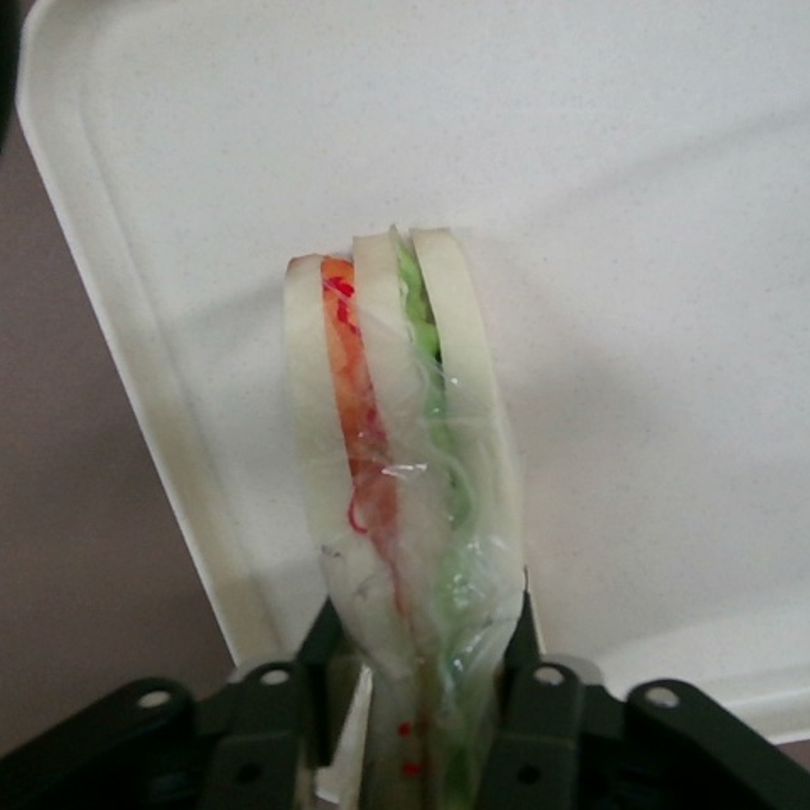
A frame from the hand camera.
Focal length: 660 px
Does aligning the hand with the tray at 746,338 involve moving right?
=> yes
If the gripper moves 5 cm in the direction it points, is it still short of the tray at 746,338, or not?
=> no
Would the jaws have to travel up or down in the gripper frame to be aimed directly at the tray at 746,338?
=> up
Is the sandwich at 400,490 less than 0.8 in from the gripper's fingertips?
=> no
